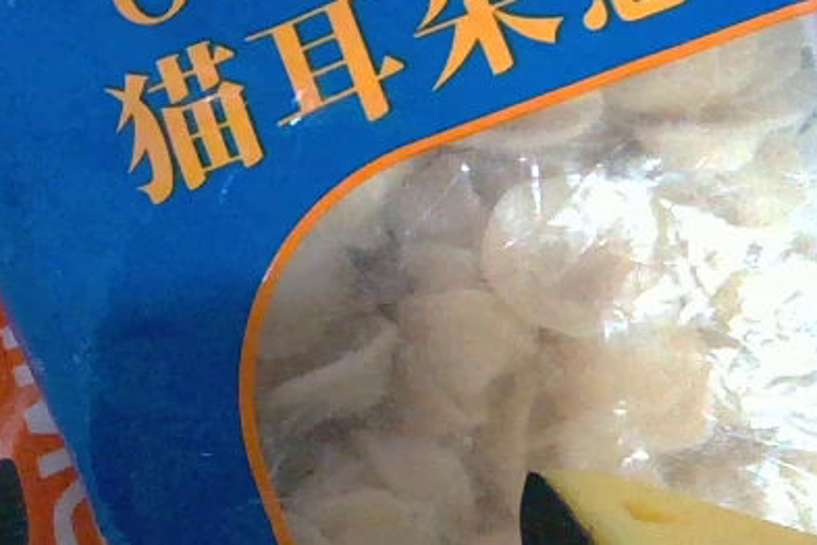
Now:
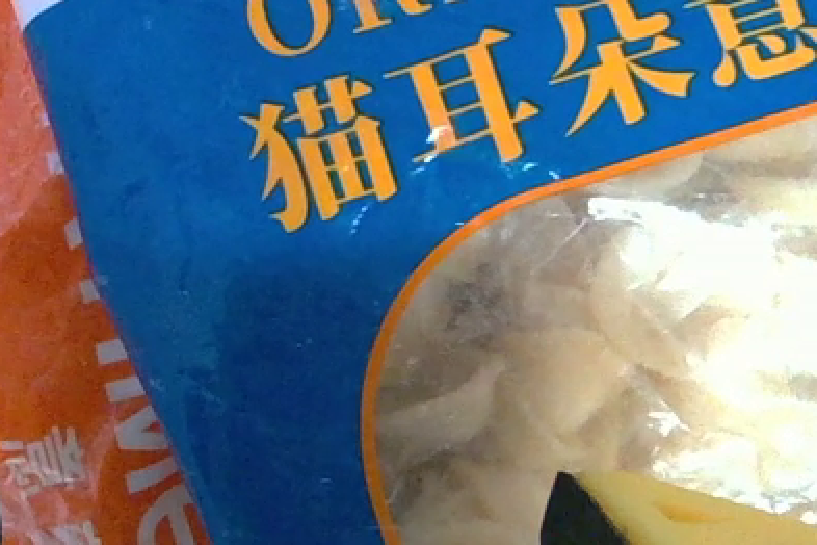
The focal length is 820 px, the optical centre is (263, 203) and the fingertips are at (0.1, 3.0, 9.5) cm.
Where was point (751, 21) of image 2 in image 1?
out of view
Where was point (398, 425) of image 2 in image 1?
[280, 396]
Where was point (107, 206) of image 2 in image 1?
out of view
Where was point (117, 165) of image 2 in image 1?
out of view
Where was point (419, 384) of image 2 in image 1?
[302, 353]
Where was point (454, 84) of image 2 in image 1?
[317, 43]
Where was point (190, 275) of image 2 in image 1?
[65, 254]
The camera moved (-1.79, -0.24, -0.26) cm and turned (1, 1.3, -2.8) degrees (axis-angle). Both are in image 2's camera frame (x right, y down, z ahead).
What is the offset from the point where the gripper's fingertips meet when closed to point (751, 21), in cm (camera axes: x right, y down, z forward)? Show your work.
Match in image 1: out of view, so can't triangulate
Depth ≈ 9.7 cm
Right of the camera = (x - centre x) * depth / focal length = (751 - 263) * 9.7 / 820 = 5.8 cm
Down from the camera = (y - centre y) * depth / focal length = (21 - 203) * 9.7 / 820 = -2.2 cm
From the fingertips = (right, down, depth) - fingertips = (5.8, -2.2, 9.7) - (0.1, 3.0, 9.5) = (5.7, -5.2, 0.2) cm
Between the fingers? no
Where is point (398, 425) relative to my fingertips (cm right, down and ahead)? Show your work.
Match in image 1: (280, 396)
Lens distortion: small
With the camera's turn undone = (280, 396) rotated by (-1, -1.3, 2.8) degrees = (252, 411)
Disparity in x = 252 - 398 = -146 px
Pixels from centre = 252 - 263 = -11 px
Depth = (focal length * move right - pixels from centre * move ahead) / disparity = (820 * (-1.79) - (-11) * (-0.26)) / (-146) = (-1467.8 - 2.86) / (-146) = -1470.66 / (-146) = 10.1 cm
Right of the camera = (x - centre x) * depth / focal length = (398 - 263) * 10.1 / 820 = 1.7 cm
Down from the camera = (y - centre y) * depth / focal length = (425 - 203) * 10.1 / 820 = 2.7 cm
From the fingertips = (right, down, depth) - fingertips = (1.7, 2.7, 10.1) - (0.1, 3.0, 9.5) = (1.6, -0.3, 0.6) cm
Between the fingers? maybe
